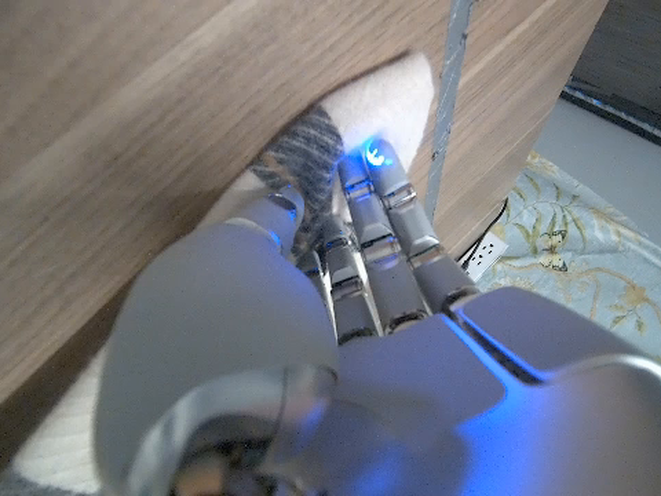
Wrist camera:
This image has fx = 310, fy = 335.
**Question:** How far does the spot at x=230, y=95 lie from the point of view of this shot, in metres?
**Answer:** about 0.094 metres

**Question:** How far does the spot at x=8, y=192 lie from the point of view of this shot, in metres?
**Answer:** about 0.073 metres

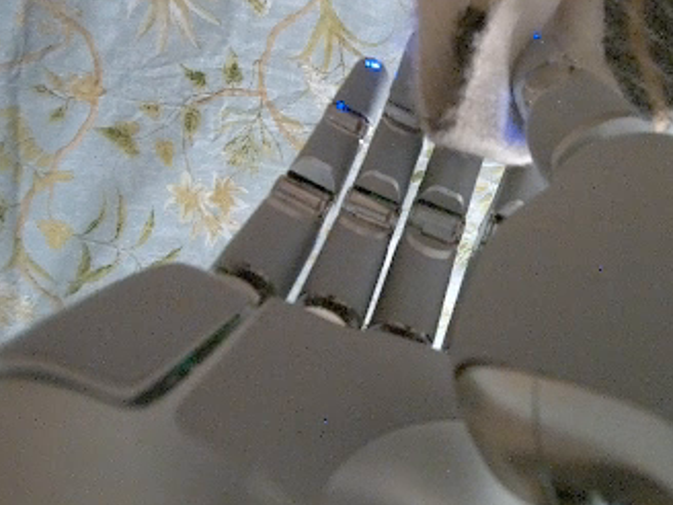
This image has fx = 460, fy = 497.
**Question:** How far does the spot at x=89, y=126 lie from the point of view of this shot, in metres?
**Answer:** about 0.693 metres

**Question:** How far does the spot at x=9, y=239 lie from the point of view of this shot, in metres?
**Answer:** about 0.749 metres

